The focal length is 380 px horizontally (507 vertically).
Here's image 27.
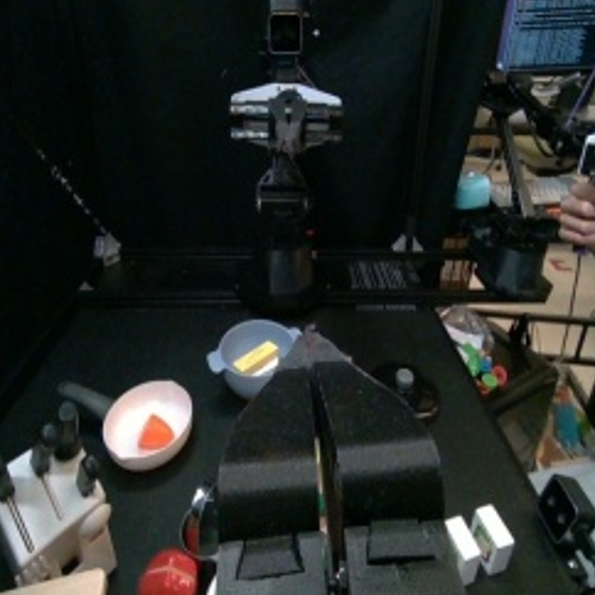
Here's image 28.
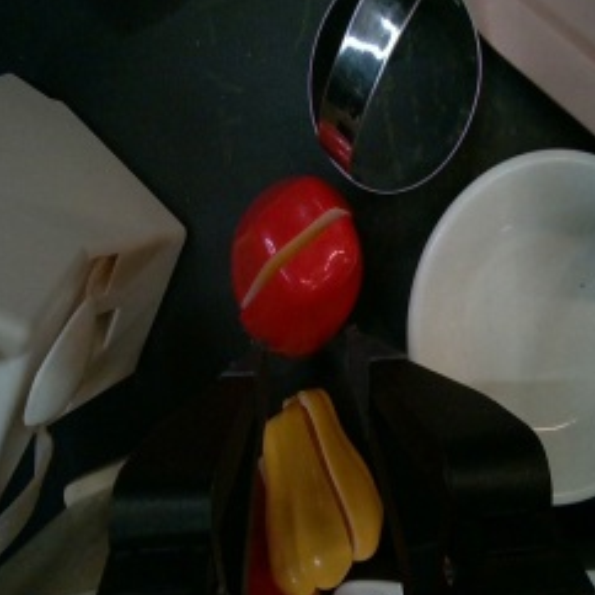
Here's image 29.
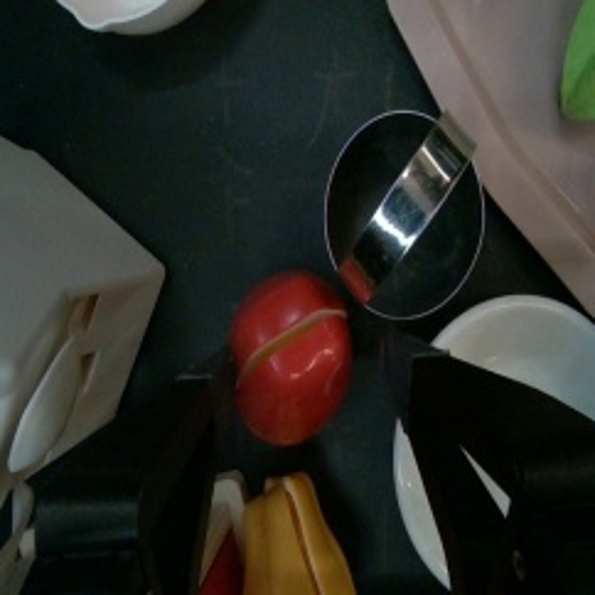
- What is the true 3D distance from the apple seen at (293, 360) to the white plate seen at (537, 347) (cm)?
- 10.0 cm.
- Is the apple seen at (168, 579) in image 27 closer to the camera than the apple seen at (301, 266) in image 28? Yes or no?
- No.
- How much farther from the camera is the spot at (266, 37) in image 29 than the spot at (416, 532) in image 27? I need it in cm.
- 10.3 cm.
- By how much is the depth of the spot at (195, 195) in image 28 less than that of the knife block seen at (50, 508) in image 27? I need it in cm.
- 16.0 cm.
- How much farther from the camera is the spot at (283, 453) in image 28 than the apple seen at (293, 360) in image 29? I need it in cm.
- 2.5 cm.
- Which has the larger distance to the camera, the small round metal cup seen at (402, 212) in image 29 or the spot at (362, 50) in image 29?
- The spot at (362, 50) in image 29.
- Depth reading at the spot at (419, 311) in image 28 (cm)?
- 14.6 cm.
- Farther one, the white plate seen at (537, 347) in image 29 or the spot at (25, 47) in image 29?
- The spot at (25, 47) in image 29.
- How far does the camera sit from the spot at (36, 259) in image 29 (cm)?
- 13.6 cm.
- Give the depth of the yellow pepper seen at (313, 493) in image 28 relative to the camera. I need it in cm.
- 15.7 cm.
